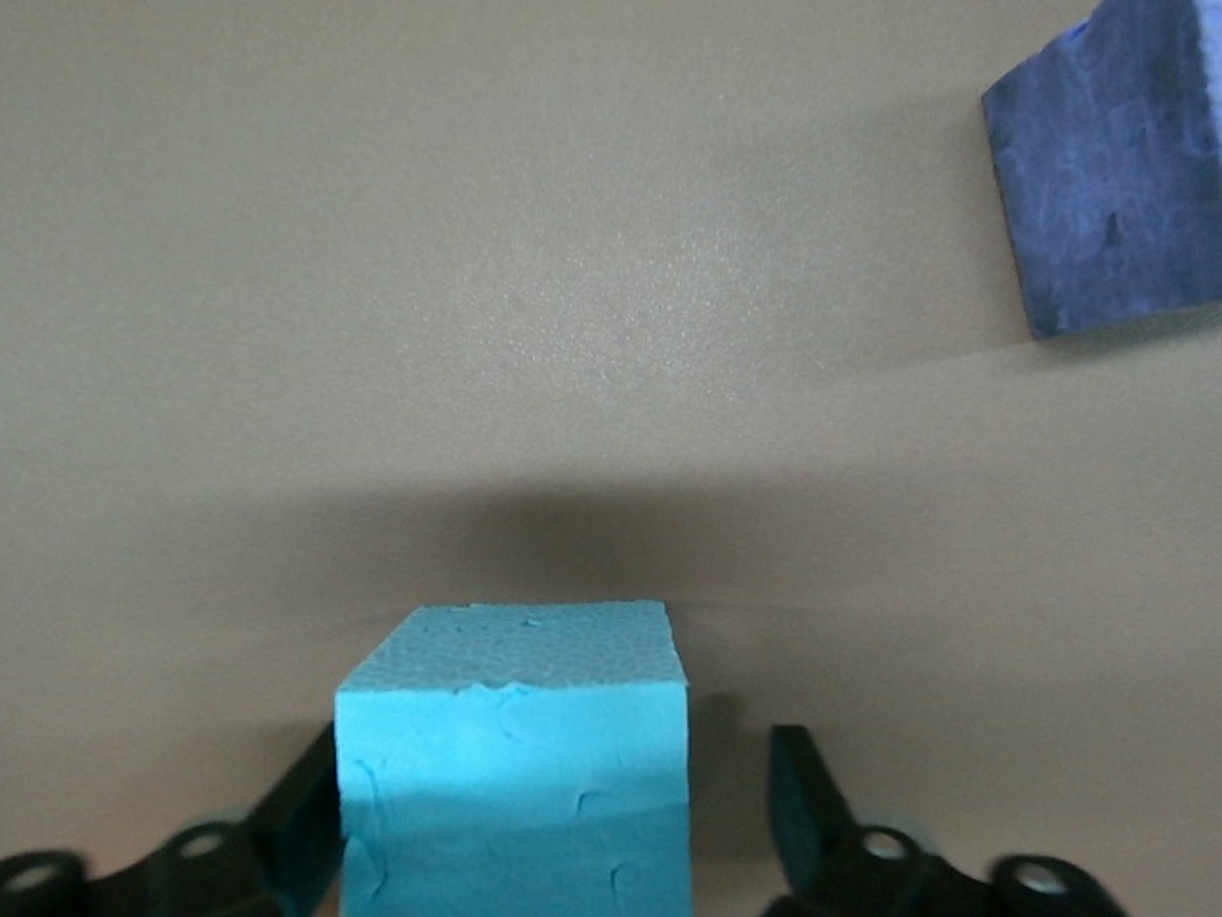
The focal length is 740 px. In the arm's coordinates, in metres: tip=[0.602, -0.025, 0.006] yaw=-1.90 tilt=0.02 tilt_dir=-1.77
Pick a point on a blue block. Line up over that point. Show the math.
Blue block: at (512, 753)
Going straight down, the gripper lands at: (570, 746)
Error right in the image ≈ -0.007 m
Error up in the image ≈ 0.020 m
Image right, in the arm's axes = (cos(yaw), sin(yaw)) = (cos(-1.90), sin(-1.90)) = (-0.323, -0.946)
Image up, in the arm's axes = (-sin(yaw), cos(yaw)) = (0.946, -0.323)
Move = error right · image right + error up · image up = -0.007 · (-0.323, -0.946) + 0.020 · (0.946, -0.323) = (0.021, 0.000) m
Target = tip + move = (0.602, -0.025) + (0.021, 0.000) = (0.623, -0.025) m
Length of the move = √(0.021² + 0.000²) = 0.021 m
Lined up already (within 0.02 m)? 0.021 ≥ 0.02, so no
